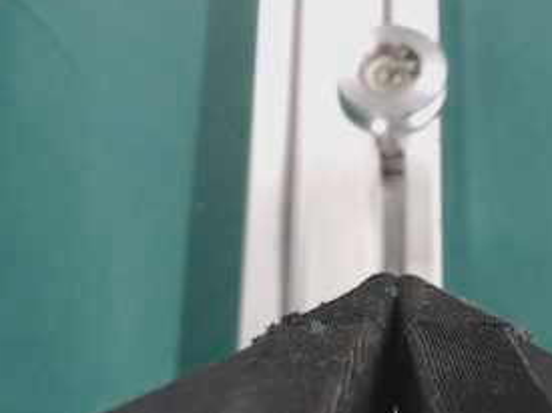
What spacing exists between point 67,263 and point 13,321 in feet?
0.09

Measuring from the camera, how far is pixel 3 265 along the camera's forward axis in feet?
1.40

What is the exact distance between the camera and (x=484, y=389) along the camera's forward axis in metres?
0.08

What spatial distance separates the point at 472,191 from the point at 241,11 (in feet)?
0.38

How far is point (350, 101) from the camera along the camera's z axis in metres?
0.38

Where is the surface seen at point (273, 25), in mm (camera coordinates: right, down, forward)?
(-1, -65, 464)

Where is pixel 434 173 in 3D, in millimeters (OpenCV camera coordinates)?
(52, -11, 417)

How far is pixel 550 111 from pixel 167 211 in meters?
0.14

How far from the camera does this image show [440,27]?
1.520ft

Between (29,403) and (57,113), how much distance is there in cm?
11.0

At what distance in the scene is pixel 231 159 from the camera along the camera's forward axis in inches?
17.38

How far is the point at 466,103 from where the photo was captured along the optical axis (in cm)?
44.6

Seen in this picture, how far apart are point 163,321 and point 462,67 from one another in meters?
0.14

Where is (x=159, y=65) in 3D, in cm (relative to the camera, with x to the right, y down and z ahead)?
(-4.2, -5.1, 46.5)

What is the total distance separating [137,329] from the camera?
410 millimetres

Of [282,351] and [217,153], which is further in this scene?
[217,153]

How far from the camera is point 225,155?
443 mm

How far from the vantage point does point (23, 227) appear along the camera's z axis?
433 mm

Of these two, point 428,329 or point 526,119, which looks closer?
point 428,329

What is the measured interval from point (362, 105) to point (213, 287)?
81 millimetres
